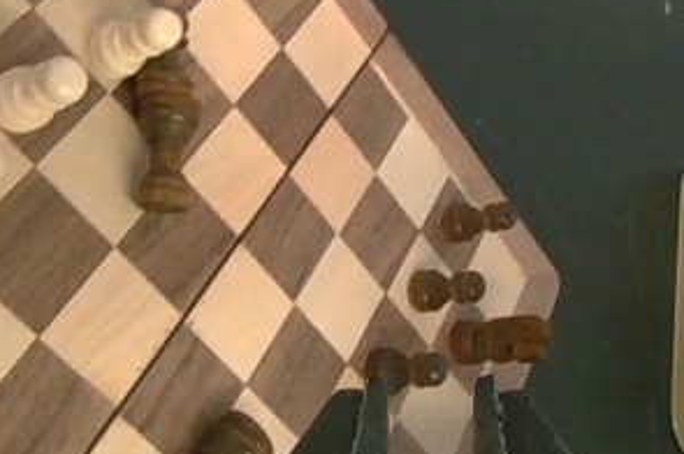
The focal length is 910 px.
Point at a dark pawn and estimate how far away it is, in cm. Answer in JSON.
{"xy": [432, 290], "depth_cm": 32.1}
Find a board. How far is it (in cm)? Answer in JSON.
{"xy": [45, 350], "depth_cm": 22.1}
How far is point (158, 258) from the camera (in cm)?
25.1
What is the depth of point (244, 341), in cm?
26.8
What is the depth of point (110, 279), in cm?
23.9
